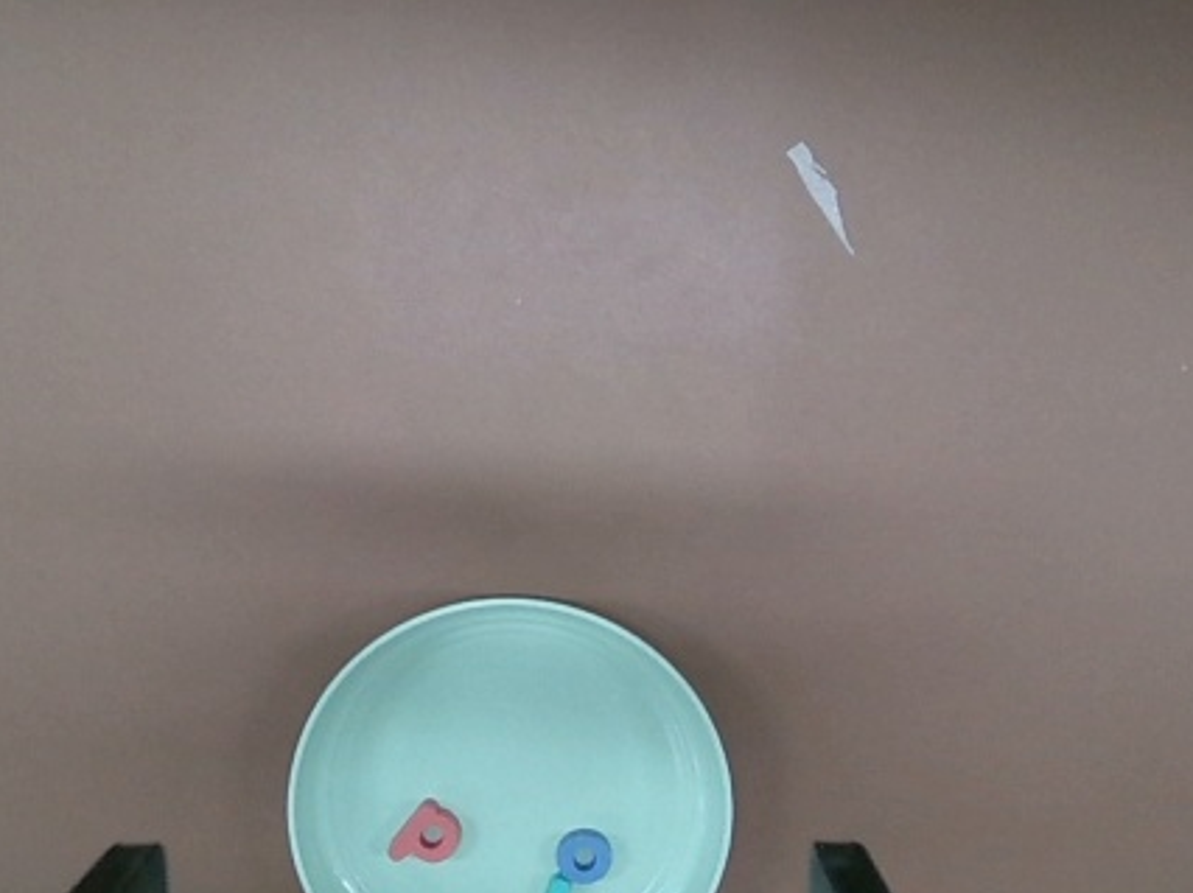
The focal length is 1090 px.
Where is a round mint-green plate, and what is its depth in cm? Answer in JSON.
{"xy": [516, 712], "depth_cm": 49.8}
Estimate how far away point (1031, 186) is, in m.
0.480
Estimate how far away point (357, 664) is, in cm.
47.4
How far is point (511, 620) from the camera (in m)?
0.491
